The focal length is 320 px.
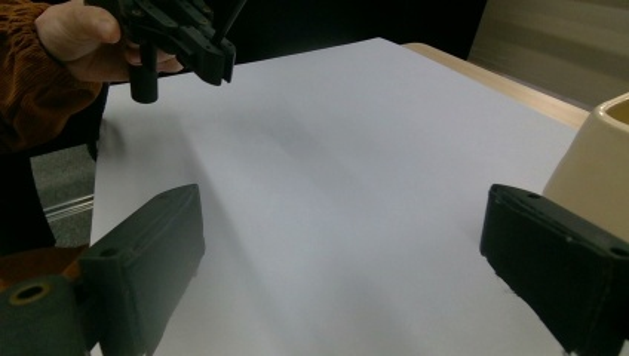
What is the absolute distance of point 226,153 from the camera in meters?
0.344

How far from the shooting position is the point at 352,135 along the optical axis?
0.366m

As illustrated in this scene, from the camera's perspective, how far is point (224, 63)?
208mm

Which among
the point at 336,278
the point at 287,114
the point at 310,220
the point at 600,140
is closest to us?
the point at 600,140

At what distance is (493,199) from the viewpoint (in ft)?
0.286

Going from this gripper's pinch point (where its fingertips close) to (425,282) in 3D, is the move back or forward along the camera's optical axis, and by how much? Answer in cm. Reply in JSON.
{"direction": "forward", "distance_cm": 10.9}

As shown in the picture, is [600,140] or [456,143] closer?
[600,140]

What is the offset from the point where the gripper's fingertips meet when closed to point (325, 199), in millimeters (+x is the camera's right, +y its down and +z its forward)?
(2, 11, 175)

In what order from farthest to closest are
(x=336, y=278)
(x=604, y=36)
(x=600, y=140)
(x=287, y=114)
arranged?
(x=604, y=36) → (x=287, y=114) → (x=336, y=278) → (x=600, y=140)

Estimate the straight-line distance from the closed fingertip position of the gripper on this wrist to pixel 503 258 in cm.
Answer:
5.2

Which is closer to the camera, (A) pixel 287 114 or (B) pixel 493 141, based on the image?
(B) pixel 493 141

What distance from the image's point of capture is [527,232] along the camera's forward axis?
0.077m

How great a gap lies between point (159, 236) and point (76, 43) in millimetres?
270

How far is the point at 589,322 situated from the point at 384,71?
1.576ft

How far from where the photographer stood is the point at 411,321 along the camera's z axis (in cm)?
20.2

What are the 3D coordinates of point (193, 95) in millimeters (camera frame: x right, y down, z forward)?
(-168, -115, 450)

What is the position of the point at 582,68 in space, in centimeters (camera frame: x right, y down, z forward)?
(103.1, -41.7, 122.2)

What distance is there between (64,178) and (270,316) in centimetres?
150.1

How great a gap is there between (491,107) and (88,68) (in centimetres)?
44.7

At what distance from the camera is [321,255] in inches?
9.49

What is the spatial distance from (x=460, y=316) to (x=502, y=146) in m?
0.216

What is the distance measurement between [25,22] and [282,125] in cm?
24.3

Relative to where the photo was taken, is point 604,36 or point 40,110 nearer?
point 40,110

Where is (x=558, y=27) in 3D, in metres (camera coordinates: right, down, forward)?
(0.958, -0.588, 1.246)

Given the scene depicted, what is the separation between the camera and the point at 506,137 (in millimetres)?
356

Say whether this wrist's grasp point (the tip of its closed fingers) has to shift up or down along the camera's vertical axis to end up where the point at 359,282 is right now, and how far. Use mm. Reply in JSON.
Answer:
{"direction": "down", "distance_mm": 65}

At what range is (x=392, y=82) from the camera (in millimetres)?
471
